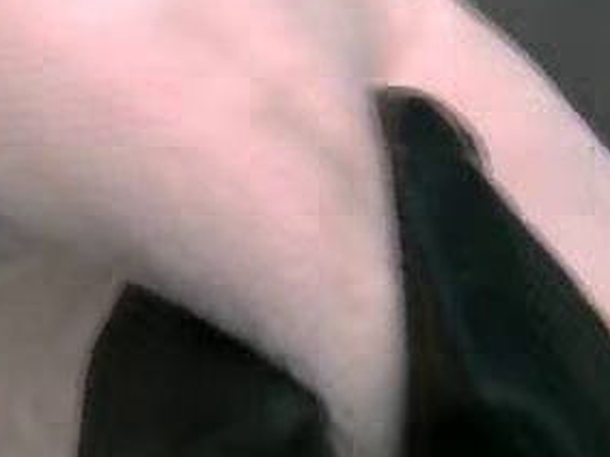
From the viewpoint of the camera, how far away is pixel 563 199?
0.114 m

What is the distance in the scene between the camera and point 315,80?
0.061m

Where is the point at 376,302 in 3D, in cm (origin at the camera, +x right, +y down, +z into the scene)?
(0.4, 0.5, 5.8)

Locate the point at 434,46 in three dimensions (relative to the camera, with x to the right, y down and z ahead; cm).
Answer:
(1.5, -2.1, 10.3)

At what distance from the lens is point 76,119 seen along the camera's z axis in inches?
2.23

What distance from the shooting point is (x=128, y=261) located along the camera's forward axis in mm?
59

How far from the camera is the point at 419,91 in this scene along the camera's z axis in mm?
80

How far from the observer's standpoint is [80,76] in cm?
5.7

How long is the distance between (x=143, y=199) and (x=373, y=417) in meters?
0.022

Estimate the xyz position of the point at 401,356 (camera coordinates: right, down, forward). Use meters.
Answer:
(0.006, 0.009, 0.062)

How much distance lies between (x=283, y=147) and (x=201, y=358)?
0.048ft

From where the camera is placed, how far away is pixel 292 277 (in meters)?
0.054

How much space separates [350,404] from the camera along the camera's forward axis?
59 millimetres

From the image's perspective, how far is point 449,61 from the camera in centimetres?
10.6
